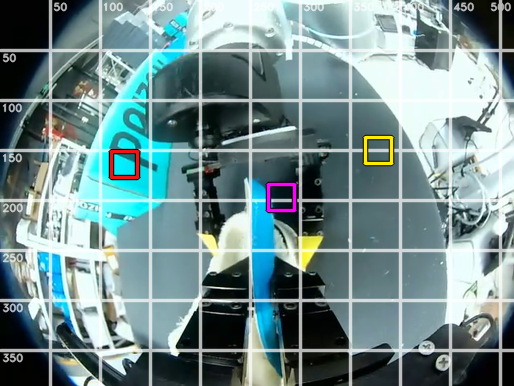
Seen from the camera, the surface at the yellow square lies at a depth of 6 inches.
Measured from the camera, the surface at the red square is 8 inches away.
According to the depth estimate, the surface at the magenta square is 7 inches from the camera.
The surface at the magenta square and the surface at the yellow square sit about 5 inches from each other.
